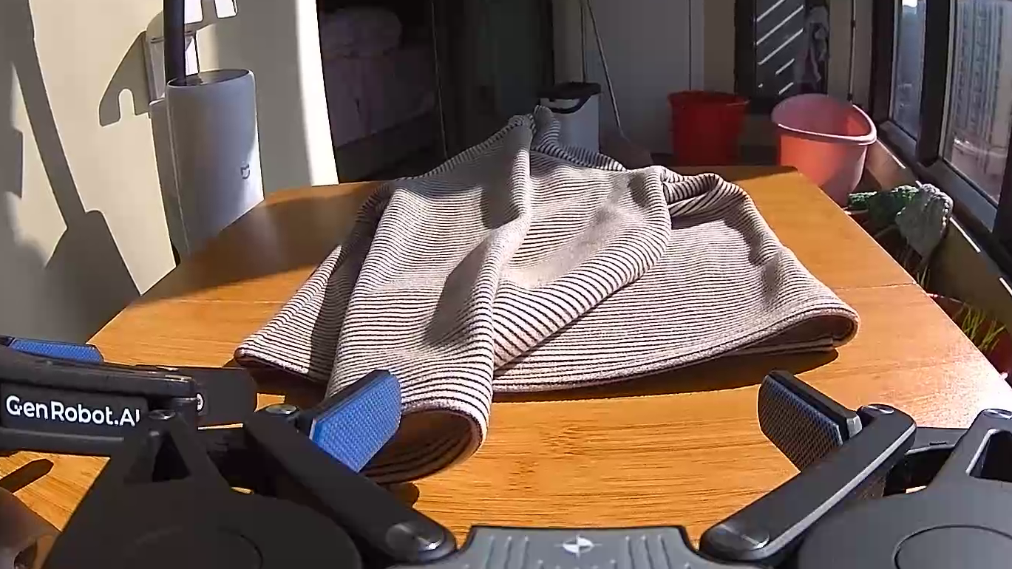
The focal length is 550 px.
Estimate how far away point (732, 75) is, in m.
2.442
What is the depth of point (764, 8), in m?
2.284
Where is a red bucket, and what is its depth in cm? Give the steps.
Position in the image: (706, 128)
Edges: (670, 128), (742, 128)
Size in pixels = 742 − 670 = 72 px
Actual size ≈ 30.7 cm
Depth = focal length × actual size ÷ size in pixels = 550 × 30.7 ÷ 72 = 234.5 cm
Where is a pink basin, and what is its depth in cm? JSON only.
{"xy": [824, 146], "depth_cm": 182.3}
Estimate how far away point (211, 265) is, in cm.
40.0
